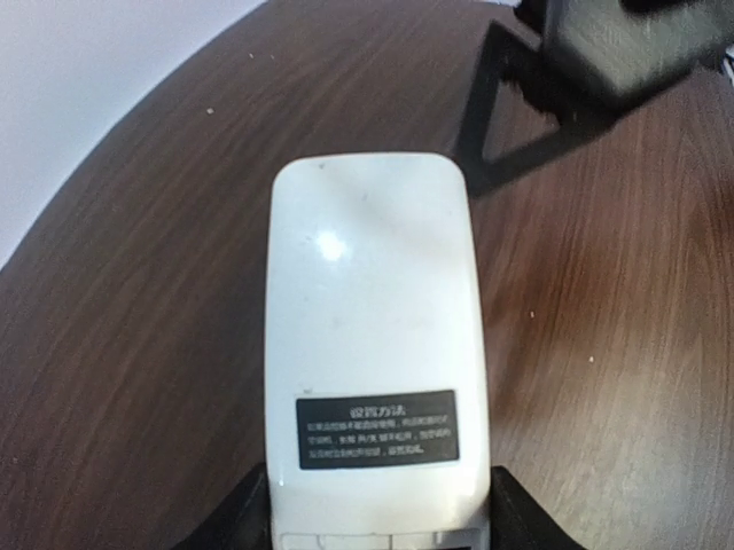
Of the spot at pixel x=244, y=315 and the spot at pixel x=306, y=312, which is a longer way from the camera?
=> the spot at pixel x=244, y=315
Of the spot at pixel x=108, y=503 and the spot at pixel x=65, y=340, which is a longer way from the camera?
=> the spot at pixel x=65, y=340
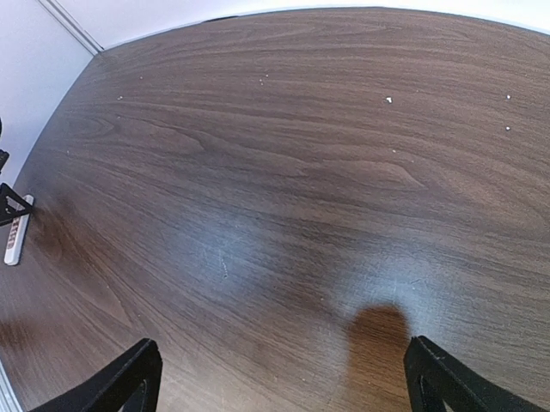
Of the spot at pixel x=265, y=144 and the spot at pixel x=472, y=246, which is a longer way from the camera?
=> the spot at pixel x=265, y=144
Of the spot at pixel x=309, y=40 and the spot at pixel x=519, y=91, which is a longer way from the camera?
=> the spot at pixel x=309, y=40
